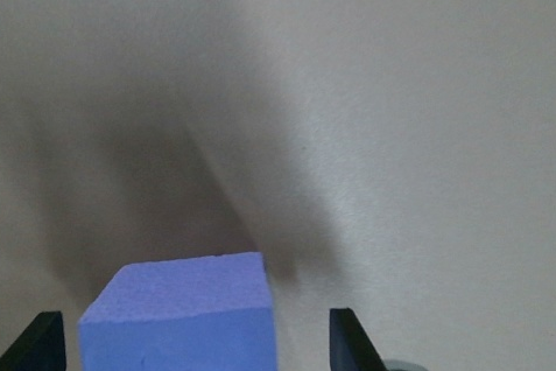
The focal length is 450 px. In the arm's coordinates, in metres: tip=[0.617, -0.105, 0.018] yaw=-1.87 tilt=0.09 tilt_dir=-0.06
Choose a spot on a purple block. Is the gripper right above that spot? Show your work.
Purple block: at (183, 348)
Spot straight below the gripper: (197, 315)
Gap right in the image ≈ -0.001 m
Gap up in the image ≈ 0.004 m
Image right, in the arm's axes = (cos(yaw), sin(yaw)) = (cos(-1.87), sin(-1.87)) = (-0.295, -0.956)
Image up, in the arm's axes = (-sin(yaw), cos(yaw)) = (0.956, -0.295)
Move = gap right · image right + gap up · image up = -0.001 · (-0.295, -0.956) + 0.004 · (0.956, -0.295) = (0.004, 0.000) m
New position = tip + move = (0.617, -0.105) + (0.004, 0.000) = (0.621, -0.105) m
Distance to move = √(0.004² + 0.000²) = 0.004 m
Lined up (within 0.02 m)? 0.004 < 0.02, so yes
